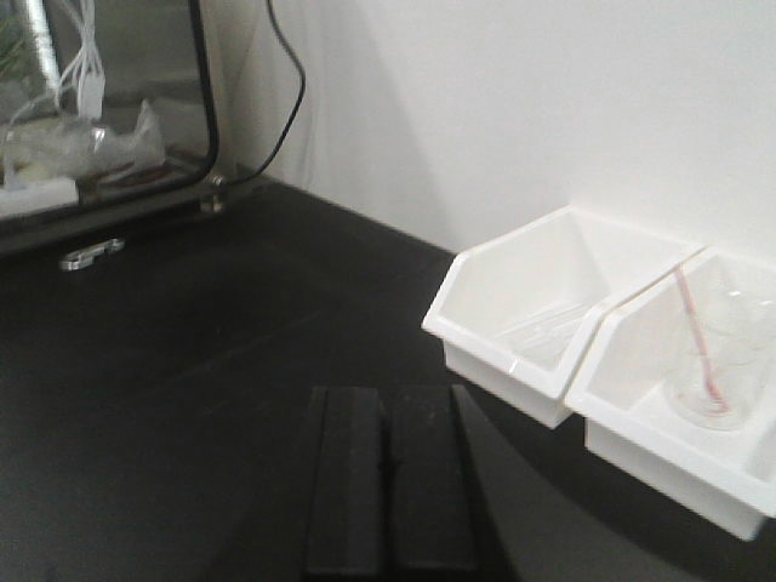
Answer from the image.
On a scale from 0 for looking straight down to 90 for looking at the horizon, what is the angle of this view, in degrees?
61
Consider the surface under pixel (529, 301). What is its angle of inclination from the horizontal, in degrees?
84
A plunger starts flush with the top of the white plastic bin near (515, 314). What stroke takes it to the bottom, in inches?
4
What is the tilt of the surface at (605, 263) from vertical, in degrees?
5
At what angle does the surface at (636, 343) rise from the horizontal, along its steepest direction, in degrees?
87
